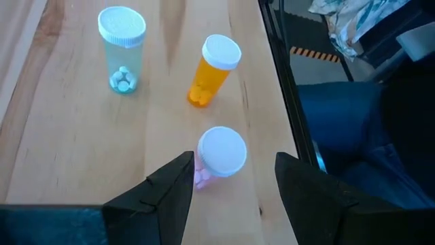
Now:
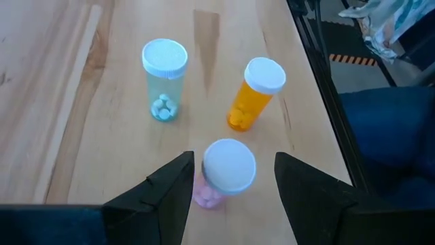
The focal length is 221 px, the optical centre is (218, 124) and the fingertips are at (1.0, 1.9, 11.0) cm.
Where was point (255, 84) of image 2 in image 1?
[213, 59]
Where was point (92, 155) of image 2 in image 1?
[43, 124]
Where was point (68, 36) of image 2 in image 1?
out of view
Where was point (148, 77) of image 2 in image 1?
[104, 44]
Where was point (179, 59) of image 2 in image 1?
[137, 28]
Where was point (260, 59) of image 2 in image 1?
[218, 36]
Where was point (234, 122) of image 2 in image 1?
[194, 99]
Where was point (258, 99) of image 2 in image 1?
[216, 74]
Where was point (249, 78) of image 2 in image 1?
[207, 54]
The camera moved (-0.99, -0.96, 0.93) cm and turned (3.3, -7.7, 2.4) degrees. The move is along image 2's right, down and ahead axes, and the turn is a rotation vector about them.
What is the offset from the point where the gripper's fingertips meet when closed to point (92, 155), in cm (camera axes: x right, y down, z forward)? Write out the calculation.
Match in image 1: (43, 124)
Lens distortion: small
With the camera's turn undone = (43, 124) rotated by (-3.3, 7.7, -2.4) degrees = (87, 142)
Shift in y = 142 − 155 = -13 px
Pixels from centre = 142 − 124 = 18 px
Depth = (focal length × move down − pixels from centre × move ahead) ÷ shift = (221 × (-0.96) − 18 × 0.93) ÷ (-13) = (-212.16 − 16.74) ÷ (-13) = -228.9 ÷ (-13) = 17.6 cm
Right of the camera ≈ -10.2 cm
Down from the camera ≈ 2.5 cm
From the fingertips = (right, down, depth) − fingertips = (-10.2, 2.5, 17.6) − (1.0, 1.9, 11.0) = (-11.2, 0.6, 6.6) cm
Would closing now pinch that exact spot? no
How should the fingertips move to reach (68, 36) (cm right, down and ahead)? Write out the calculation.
Match in image 1: out of view, so can't triangulate
Estimated depth ≈ 21.3 cm
Right of the camera ≈ -14.7 cm
Down from the camera ≈ -8.6 cm
From the fingertips = (right, down, depth) − fingertips = (-14.7, -8.6, 21.3) − (1.0, 1.9, 11.0) = (-15.7, -10.5, 10.3) cm
Would closing now pinch that exact spot? no
